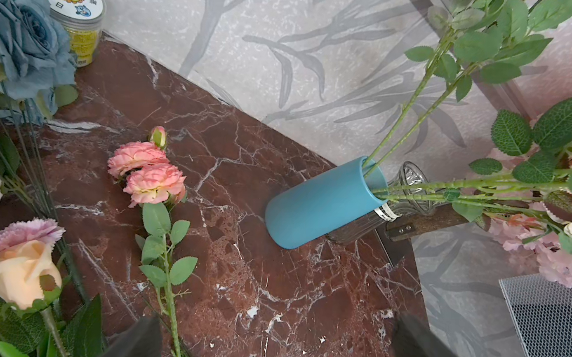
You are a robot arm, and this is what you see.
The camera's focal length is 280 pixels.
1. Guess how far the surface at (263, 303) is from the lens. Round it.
Roughly 0.46 meters
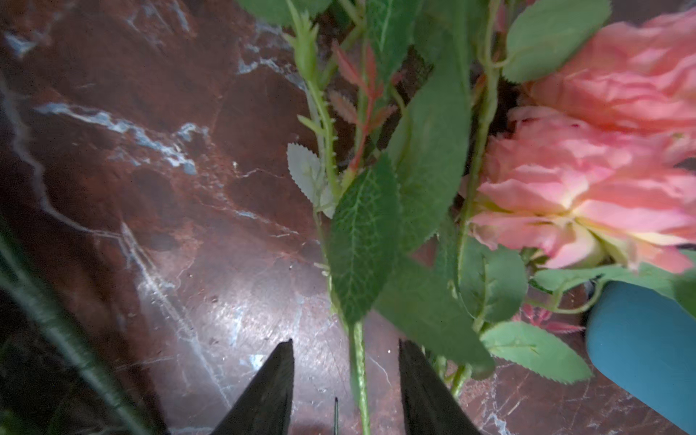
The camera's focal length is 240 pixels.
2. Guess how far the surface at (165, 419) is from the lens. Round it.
Roughly 0.13 meters
